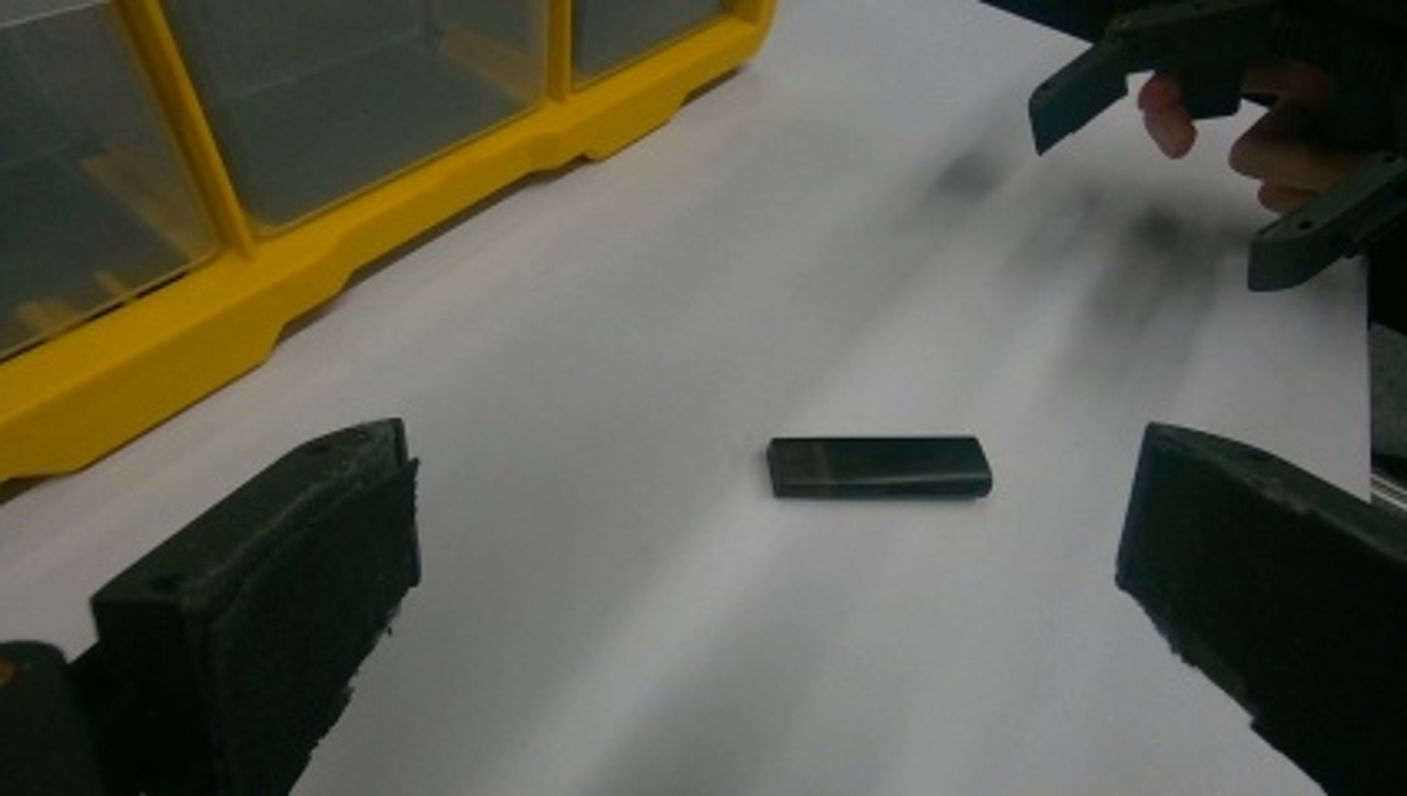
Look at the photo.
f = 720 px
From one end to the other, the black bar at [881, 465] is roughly 2.4 inches.
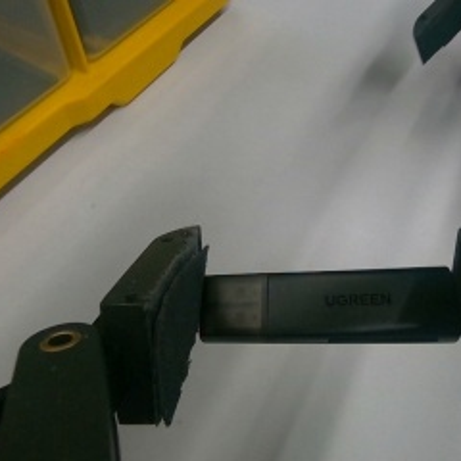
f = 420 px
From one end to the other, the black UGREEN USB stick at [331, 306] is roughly 2.1 inches.
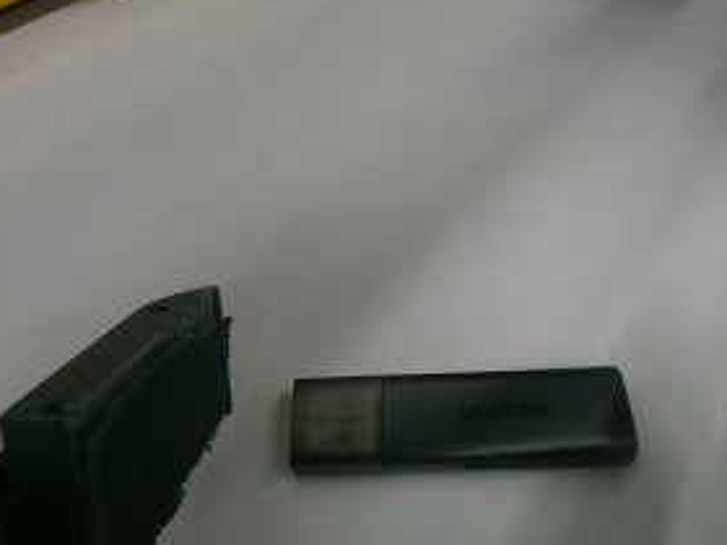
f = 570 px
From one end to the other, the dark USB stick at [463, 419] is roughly 2.4 inches.
